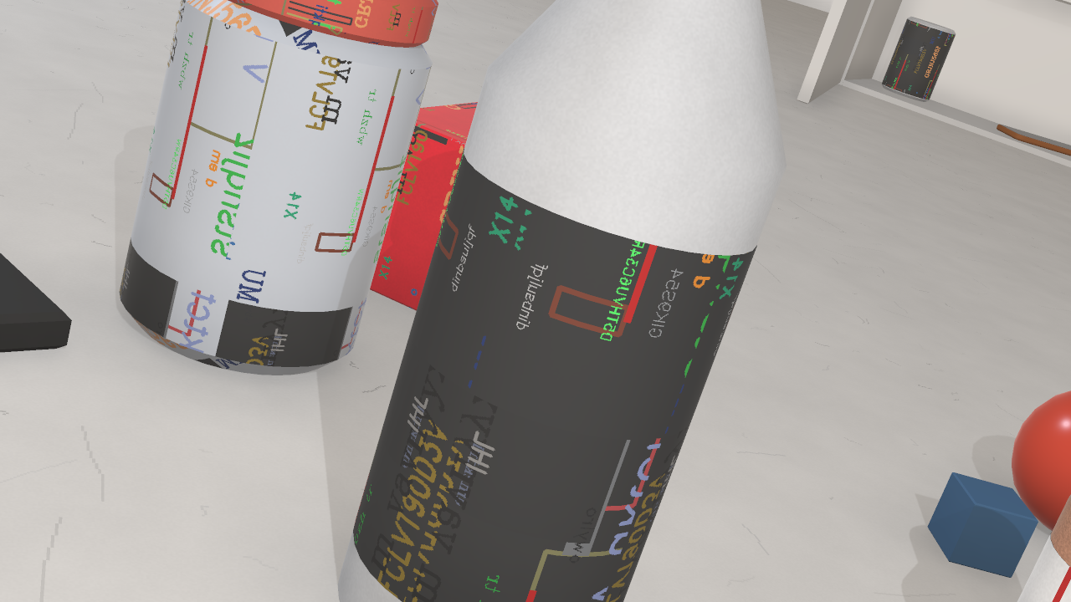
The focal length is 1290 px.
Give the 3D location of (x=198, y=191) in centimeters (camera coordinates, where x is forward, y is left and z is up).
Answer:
(37.5, 9.8, 3.2)

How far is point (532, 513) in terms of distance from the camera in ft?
0.877

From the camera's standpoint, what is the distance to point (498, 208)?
25.6cm

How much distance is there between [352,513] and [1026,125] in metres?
1.823

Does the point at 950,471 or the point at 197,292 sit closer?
the point at 197,292

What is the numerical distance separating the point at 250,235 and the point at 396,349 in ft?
0.297

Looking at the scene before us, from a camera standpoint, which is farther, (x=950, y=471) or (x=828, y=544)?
(x=950, y=471)

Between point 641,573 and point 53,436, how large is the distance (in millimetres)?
159

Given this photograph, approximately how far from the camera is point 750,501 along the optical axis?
0.422m

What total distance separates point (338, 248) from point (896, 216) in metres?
0.699

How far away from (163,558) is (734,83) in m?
0.166

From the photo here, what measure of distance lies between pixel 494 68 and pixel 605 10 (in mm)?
28

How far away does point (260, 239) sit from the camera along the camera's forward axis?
14.83 inches

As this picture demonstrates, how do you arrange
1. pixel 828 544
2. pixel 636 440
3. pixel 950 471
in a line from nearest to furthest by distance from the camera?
pixel 636 440 < pixel 828 544 < pixel 950 471

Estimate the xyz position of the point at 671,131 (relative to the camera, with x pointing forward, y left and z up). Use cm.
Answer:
(24.3, -2.6, 3.2)

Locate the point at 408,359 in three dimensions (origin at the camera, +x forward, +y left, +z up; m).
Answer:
(0.282, 0.028, -0.013)

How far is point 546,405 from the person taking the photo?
0.851 feet

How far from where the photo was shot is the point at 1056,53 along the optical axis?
191.7cm

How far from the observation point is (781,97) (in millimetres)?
1505

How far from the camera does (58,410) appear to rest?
343 mm

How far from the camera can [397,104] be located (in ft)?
1.252

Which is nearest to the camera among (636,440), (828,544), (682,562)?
(636,440)

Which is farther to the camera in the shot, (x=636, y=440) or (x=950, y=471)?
(x=950, y=471)
